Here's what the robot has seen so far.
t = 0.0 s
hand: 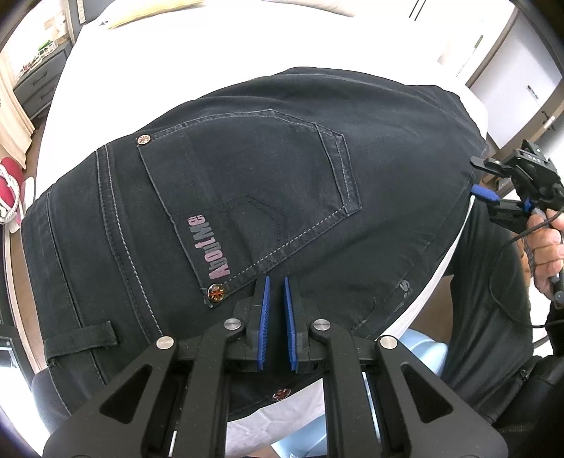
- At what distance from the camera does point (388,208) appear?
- About 16.3 centimetres
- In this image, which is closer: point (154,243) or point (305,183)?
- Point (154,243)
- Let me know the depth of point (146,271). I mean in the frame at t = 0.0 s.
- About 10.7 centimetres
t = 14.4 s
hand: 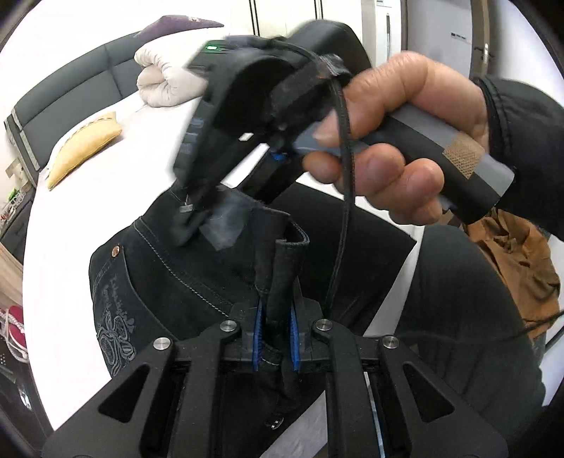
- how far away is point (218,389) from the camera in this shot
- About 4.7 centimetres
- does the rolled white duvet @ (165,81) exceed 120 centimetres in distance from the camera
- No
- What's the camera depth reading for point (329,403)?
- About 4.8 centimetres
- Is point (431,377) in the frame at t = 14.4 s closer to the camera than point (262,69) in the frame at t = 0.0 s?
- Yes
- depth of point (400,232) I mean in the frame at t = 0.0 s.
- About 15.9 centimetres
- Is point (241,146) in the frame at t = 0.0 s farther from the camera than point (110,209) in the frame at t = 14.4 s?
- No
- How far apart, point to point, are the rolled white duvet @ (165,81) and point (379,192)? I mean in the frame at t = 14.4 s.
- About 110.5 centimetres
